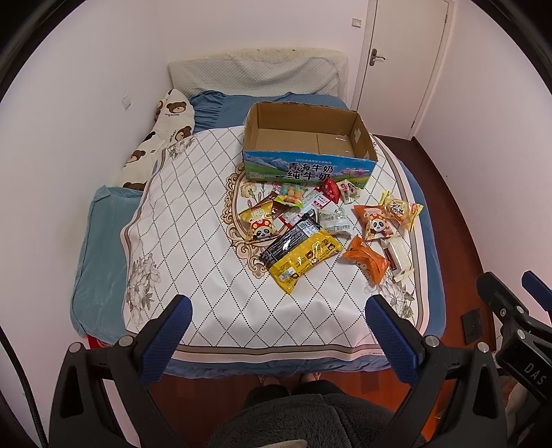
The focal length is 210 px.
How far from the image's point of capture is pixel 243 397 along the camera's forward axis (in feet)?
2.810

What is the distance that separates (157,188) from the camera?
0.533m

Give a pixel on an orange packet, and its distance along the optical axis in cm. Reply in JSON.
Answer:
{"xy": [367, 260], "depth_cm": 40.3}

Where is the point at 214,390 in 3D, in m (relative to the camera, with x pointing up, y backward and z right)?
(-0.848, -0.866, -0.345)

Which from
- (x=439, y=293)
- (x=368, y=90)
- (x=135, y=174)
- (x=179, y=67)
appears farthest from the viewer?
(x=368, y=90)

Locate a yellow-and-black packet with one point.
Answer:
[300, 255]

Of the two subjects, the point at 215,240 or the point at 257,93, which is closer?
the point at 215,240

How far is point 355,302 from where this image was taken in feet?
1.256

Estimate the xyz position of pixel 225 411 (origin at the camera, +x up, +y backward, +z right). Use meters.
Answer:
(-0.957, -0.810, -0.282)

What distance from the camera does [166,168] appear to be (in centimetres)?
57.1

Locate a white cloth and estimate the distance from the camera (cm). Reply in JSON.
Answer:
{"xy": [193, 241], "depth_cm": 44.4}

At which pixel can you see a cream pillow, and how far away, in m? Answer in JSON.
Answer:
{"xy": [162, 138], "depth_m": 1.108}

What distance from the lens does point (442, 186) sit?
1.617m

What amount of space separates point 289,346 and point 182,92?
6.323ft

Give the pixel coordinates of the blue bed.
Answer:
[93,248]

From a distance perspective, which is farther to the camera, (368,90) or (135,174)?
(368,90)

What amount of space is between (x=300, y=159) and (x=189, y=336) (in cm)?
43.1

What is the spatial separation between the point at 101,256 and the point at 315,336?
30.98 inches

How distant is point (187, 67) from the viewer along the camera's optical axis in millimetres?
1194

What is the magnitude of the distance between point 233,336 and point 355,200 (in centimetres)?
41.0

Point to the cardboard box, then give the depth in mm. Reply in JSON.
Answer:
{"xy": [307, 165], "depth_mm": 444}

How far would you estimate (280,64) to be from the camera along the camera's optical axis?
49.54 inches

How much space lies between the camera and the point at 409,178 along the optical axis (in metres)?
0.525
